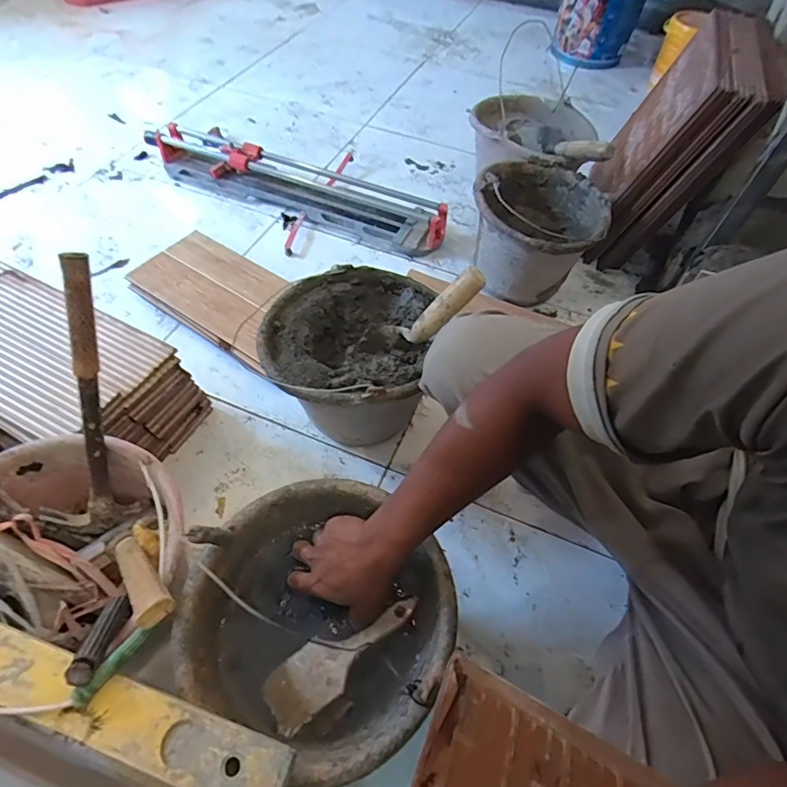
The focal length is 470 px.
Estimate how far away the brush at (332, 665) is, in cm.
51.7
